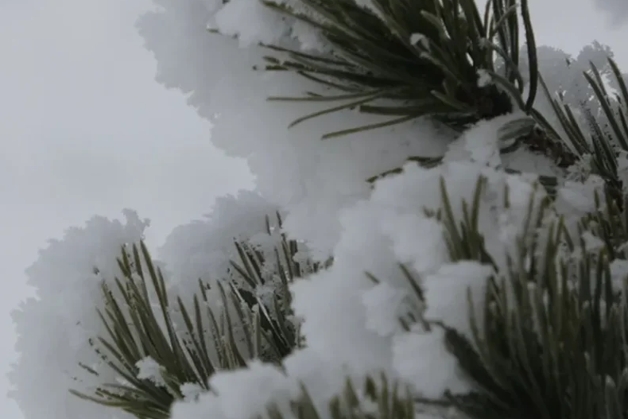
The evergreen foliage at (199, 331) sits 13.7 inches from the camera.
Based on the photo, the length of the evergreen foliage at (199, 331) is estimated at 3.7 inches.
